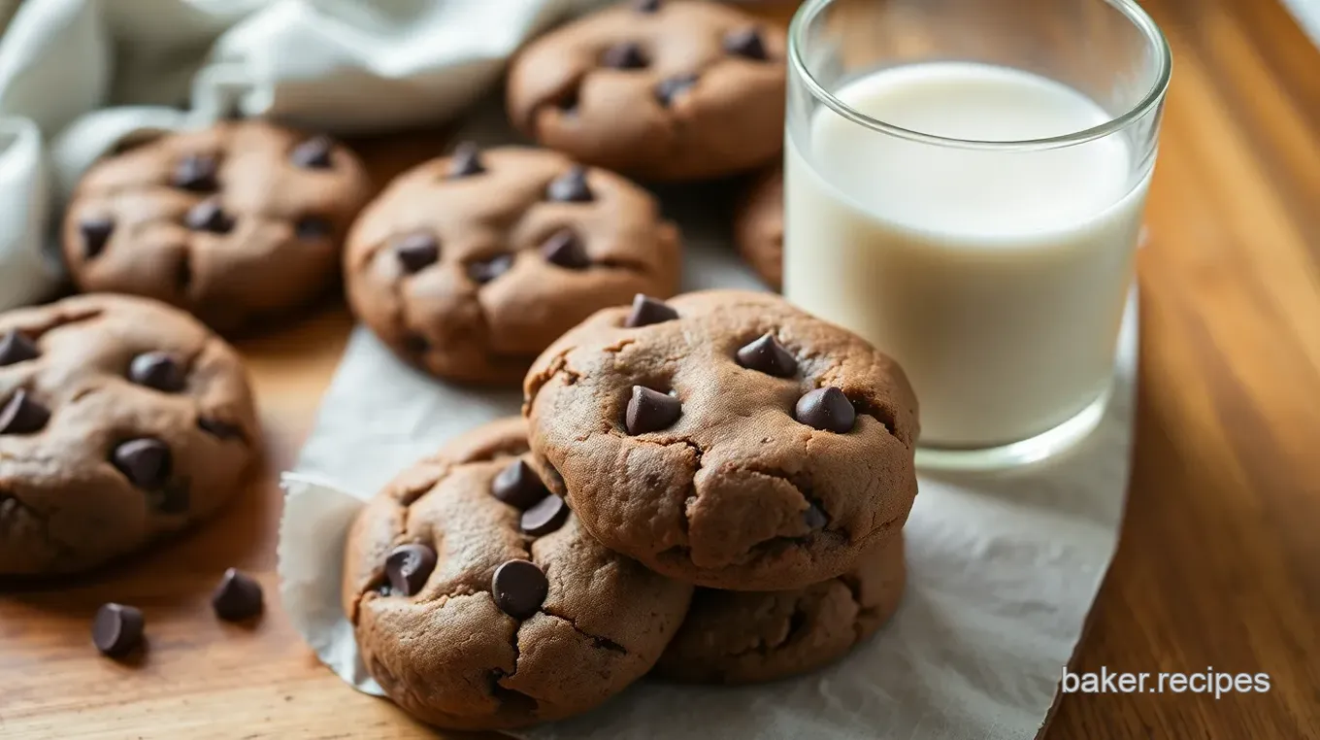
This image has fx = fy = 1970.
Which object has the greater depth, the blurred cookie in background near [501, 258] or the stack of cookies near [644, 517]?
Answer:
The blurred cookie in background, it's more distant.
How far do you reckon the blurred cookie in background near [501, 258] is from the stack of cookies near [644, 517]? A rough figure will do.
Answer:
Around 12 centimeters.
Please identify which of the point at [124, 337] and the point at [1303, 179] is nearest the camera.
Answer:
The point at [124, 337] is nearer.
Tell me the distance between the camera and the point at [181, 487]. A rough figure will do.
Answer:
The point at [181, 487] sits about 40 centimeters away.
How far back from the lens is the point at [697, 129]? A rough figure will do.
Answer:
Looks like 45 centimeters.
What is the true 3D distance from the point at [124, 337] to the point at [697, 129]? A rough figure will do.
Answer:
Roughly 14 centimeters in a straight line.
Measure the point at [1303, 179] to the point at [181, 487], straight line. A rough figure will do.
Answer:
I get 28 centimeters.
